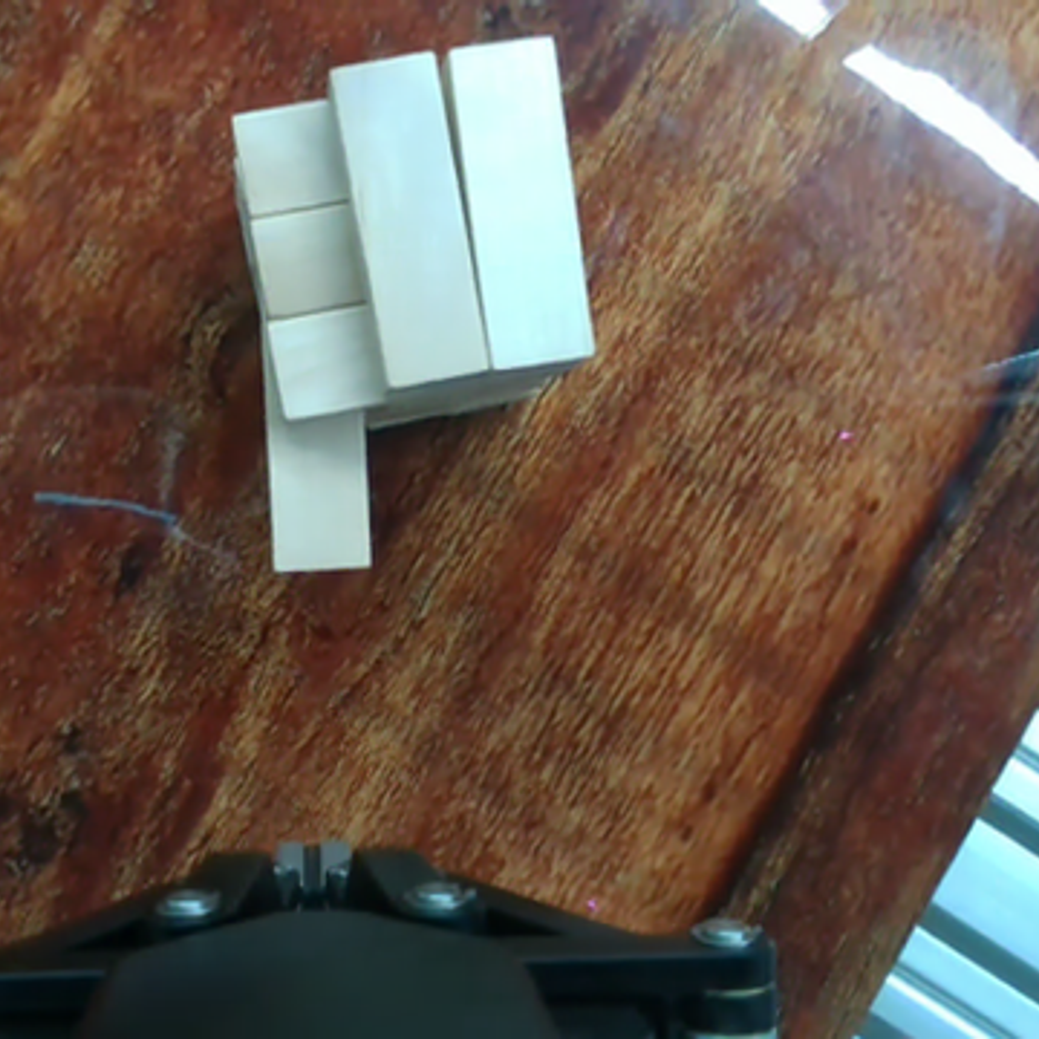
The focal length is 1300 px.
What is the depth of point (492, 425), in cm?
40.7
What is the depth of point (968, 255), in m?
0.417
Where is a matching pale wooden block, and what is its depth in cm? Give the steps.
Position in the image: (290, 160)
Edges: (280, 107), (298, 209)
Span in the image = sqrt((298 - 280)**2 + (209 - 107)**2) = 104 px
True span ~ 2.5 cm
Distance = focal length * true span / span in the image = 1300 * 2.5 / 104 = 31.2 cm
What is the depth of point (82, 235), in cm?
40.0
